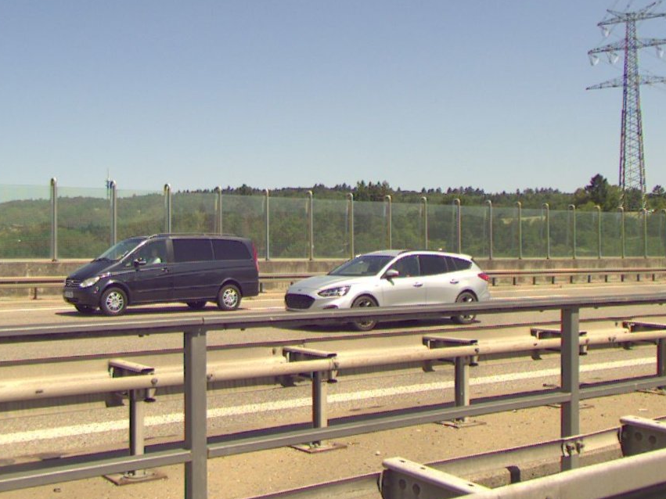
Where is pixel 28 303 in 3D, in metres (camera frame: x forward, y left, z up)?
(18.84, 7.75, -1.36)

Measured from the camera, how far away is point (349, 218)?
30764mm

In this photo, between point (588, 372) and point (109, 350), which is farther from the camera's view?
point (109, 350)

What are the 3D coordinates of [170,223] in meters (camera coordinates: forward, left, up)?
(25.54, 5.51, 0.85)

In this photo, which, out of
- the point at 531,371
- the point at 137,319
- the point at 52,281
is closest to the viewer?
the point at 531,371

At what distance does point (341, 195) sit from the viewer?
3065 cm

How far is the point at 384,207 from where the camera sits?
3215 cm

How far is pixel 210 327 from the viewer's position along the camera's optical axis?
528 inches

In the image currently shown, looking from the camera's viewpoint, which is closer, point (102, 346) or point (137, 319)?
point (102, 346)

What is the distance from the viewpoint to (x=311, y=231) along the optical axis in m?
29.4

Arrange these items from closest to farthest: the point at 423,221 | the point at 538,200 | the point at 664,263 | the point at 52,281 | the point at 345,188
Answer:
the point at 52,281 → the point at 345,188 → the point at 423,221 → the point at 538,200 → the point at 664,263

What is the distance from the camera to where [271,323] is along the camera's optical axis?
1438cm

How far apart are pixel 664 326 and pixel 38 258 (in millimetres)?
19228

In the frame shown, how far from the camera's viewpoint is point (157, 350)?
10338 millimetres

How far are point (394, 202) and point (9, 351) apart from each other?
23370 millimetres

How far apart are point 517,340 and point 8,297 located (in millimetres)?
17503

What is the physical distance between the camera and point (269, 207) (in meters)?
28.1

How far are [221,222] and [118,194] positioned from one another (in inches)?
154

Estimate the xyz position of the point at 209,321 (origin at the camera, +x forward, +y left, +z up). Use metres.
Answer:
(14.58, 2.38, -1.32)

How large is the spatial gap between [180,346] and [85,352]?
4.43ft

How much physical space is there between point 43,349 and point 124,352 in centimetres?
152

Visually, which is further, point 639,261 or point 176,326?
point 639,261

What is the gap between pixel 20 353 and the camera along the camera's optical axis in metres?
9.72
